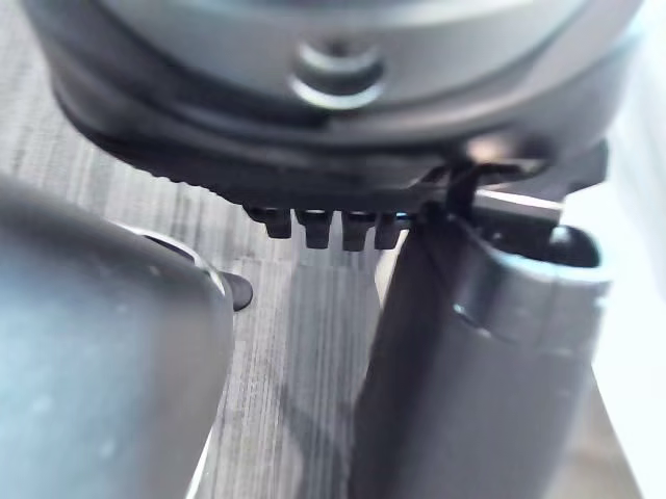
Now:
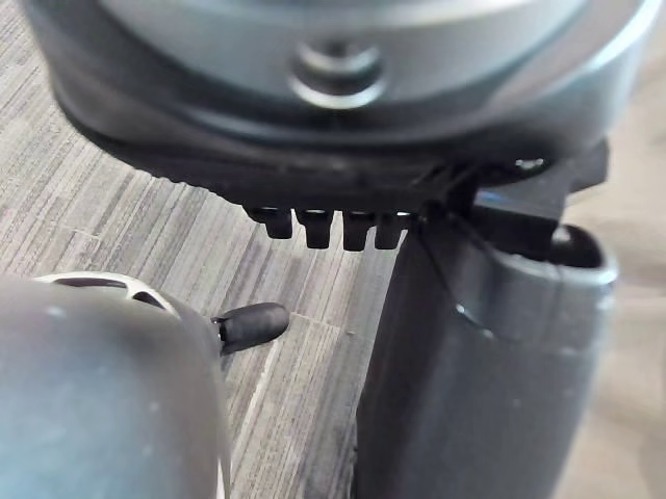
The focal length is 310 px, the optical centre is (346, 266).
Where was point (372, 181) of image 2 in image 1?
on the gripper
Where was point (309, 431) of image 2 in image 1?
[286, 355]
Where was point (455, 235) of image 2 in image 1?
on the gripper
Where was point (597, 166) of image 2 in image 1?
on the gripper
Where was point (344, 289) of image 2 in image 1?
hidden
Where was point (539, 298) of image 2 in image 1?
moved
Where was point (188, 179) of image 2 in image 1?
on the gripper
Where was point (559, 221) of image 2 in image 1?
on the gripper
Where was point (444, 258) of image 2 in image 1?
on the gripper
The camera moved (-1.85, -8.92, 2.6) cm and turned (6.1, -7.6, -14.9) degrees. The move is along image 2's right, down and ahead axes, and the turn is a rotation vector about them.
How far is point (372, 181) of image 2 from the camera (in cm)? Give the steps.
Same point in image 1: it moves with the camera, so can't triangulate
Estimated depth ≈ 5.9 cm
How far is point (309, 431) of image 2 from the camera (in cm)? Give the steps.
Same point in image 1: (286, 355)
Lens distortion: small
Without the rotation = (286, 355) rotated by (-6.1, 7.6, 14.9) degrees = (301, 376)
Shift in y = 376 - 431 = -55 px
Pixels from centre = 376 - 266 = 110 px
Depth = (focal length * move down - pixels from centre * move ahead) / shift = (310 * (-8.92) - 110 * 2.6) / (-55) = (-2765.2 - 286) / (-55) = -3051.2 / (-55) = 55.5 cm
